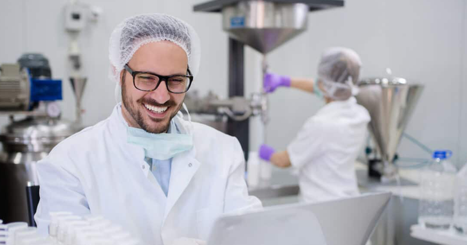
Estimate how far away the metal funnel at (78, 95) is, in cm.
228.5
